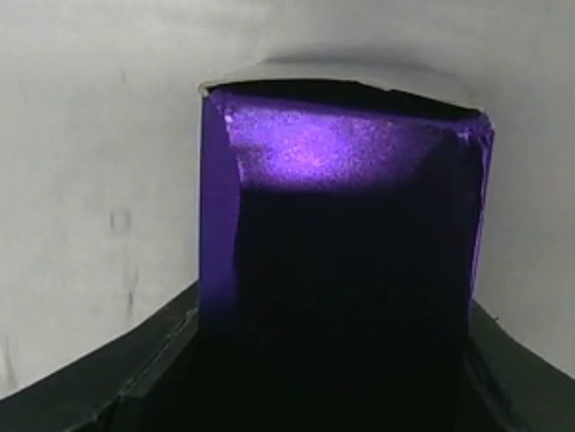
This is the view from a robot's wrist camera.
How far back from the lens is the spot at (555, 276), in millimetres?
That's 155 mm.

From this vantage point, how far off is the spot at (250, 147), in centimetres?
10.3 cm.

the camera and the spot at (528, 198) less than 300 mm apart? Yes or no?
Yes.

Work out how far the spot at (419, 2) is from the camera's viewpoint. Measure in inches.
Close to 5.5 in.

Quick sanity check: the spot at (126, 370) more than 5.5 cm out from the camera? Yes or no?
Yes.

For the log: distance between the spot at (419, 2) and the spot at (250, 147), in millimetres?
Looks like 57 mm.

